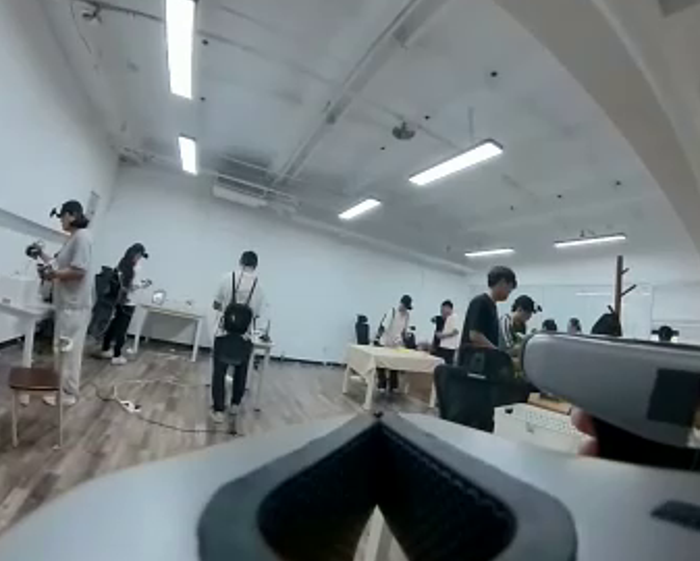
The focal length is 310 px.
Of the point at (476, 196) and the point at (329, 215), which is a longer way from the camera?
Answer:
point at (329, 215)
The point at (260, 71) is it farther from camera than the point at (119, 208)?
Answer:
no
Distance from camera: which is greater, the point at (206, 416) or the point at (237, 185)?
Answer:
point at (237, 185)
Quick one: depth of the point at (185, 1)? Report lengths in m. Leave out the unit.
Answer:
1.39
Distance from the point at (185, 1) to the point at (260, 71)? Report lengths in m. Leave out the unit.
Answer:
1.56
